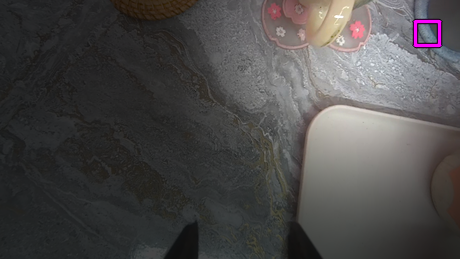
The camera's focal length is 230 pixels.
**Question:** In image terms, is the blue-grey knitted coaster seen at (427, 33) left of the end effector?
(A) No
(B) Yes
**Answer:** A

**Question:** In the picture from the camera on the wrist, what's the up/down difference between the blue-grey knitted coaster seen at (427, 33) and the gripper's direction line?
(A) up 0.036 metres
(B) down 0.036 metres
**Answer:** A

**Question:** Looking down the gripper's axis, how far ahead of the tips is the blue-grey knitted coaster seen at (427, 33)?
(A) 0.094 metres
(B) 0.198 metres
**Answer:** B

